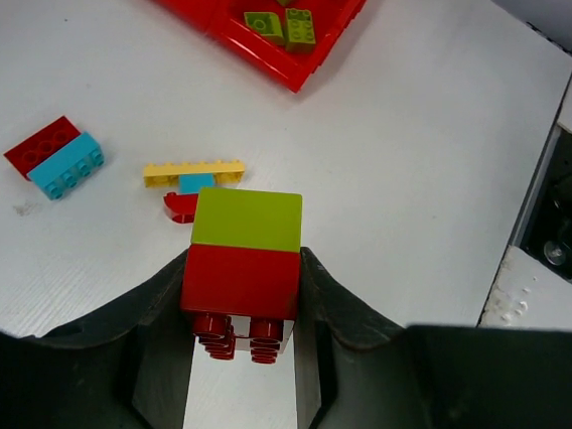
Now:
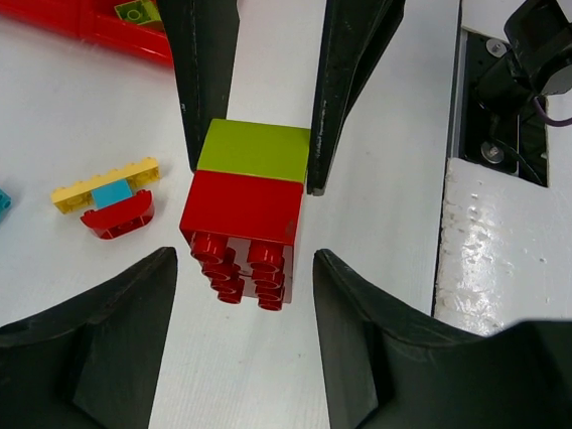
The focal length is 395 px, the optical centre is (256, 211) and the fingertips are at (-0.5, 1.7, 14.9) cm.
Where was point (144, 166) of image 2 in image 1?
[231, 167]
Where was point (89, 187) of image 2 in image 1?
[178, 171]
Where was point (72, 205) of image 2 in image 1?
[155, 182]
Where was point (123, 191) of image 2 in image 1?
[206, 185]
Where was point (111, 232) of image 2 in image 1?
[185, 217]
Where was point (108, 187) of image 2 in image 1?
[194, 177]
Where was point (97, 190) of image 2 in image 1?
[184, 176]
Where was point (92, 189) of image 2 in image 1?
[180, 174]
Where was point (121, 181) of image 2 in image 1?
[207, 175]
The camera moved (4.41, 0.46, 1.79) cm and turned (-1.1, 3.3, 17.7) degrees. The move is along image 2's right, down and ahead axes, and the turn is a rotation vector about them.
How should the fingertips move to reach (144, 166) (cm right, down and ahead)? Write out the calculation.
Same point in image 1: (231, 167)
Lens distortion: small
Corrected for the turn = (231, 167) rotated by (1.1, -3.3, -17.7) degrees = (195, 172)
Parallax in x = 195 − 144 = 51 px
Pixels from centre = 195 − 256 = -61 px
Depth = (focal length × move right − pixels from centre × move ahead) ÷ parallax = (395 × 4.41 − (-61) × 1.79) ÷ 51 = (1741.95 − (-109.19)) ÷ 51 = 1851.14 ÷ 51 = 36.3 cm
Right of the camera = (x − centre x) × depth ÷ focal length = (144 − 256) × 36.3 ÷ 395 = -10.3 cm
Down from the camera = (y − centre y) × depth ÷ focal length = (166 − 211) × 36.3 ÷ 395 = -4.1 cm
From the fingertips = (right, down, depth) − fingertips = (-10.3, -4.1, 36.3) − (-0.5, 1.7, 14.9) = (-9.8, -5.8, 21.4) cm
Would the fingertips close on that exact spot? no
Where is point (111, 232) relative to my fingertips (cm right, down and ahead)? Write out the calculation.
Same point in image 1: (185, 217)
Lens distortion: small
Corrected for the turn = (185, 217) rotated by (1.1, -3.3, -17.7) degrees = (166, 235)
Parallax in x = 166 − 111 = 55 px
Pixels from centre = 166 − 256 = -90 px
Depth = (focal length × move right − pixels from centre × move ahead) ÷ parallax = (395 × 4.41 − (-90) × 1.79) ÷ 55 = (1741.95 − (-161.1)) ÷ 55 = 1903.05 ÷ 55 = 34.6 cm
Right of the camera = (x − centre x) × depth ÷ focal length = (111 − 256) × 34.6 ÷ 395 = -12.7 cm
Down from the camera = (y − centre y) × depth ÷ focal length = (232 − 211) × 34.6 ÷ 395 = 1.8 cm
From the fingertips = (right, down, depth) − fingertips = (-12.7, 1.8, 34.6) − (-0.5, 1.7, 14.9) = (-12.2, 0.1, 19.7) cm
Would the fingertips close on that exact spot? no
